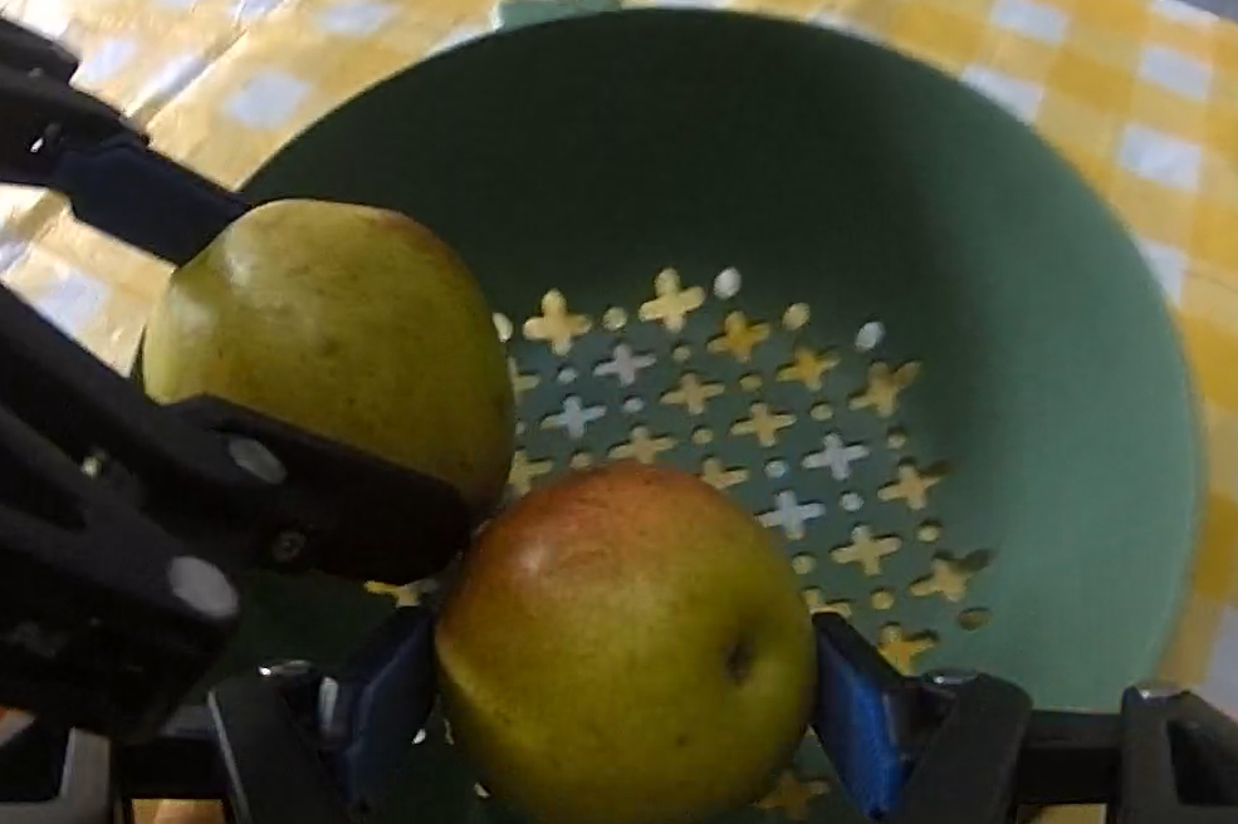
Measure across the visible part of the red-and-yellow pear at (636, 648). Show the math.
Actual span ~ 4.8 cm
Opposite edges: (454, 724), (797, 583)
Apparent span = sqrt((797 - 454)**2 + (724 - 583)**2) = 371 px
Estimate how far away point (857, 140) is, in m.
0.214
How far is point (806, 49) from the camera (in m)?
0.209
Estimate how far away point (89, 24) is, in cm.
42.2
